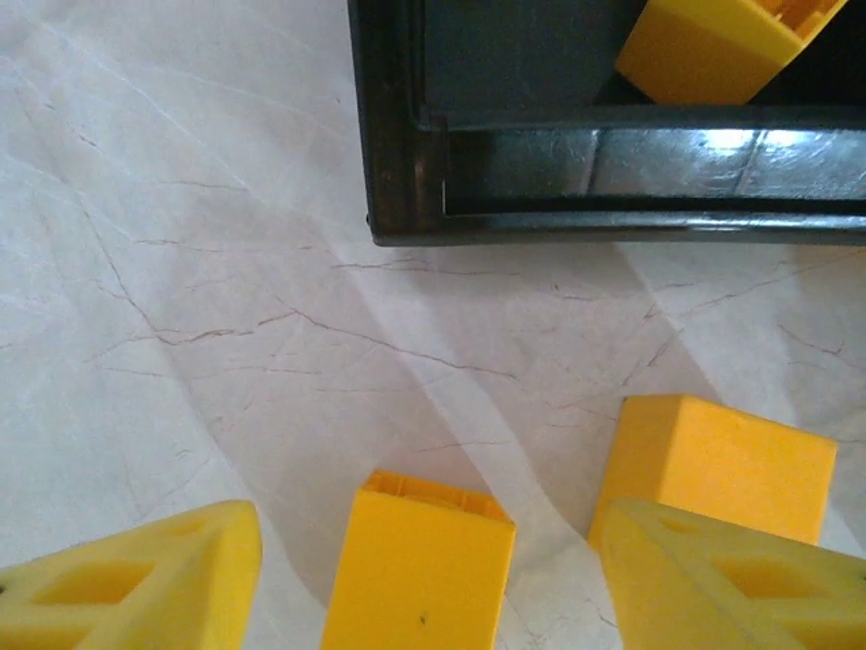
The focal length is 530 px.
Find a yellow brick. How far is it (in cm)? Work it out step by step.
Location: (418, 562)
Opposite edges: (341, 557), (503, 592)
Span in pixels = √((503 − 341)² + (592 − 557)²) = 166 px
Physical span ≈ 3.1 cm
Depth = focal length × physical span / span in pixels = 530 × 3.1 / 166 = 9.9 cm
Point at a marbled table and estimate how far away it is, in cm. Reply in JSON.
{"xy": [203, 272], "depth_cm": 14.0}
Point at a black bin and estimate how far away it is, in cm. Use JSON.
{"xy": [394, 137], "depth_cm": 9.4}
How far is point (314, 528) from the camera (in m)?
0.131
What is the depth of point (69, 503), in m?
0.131
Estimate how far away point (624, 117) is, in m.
0.097
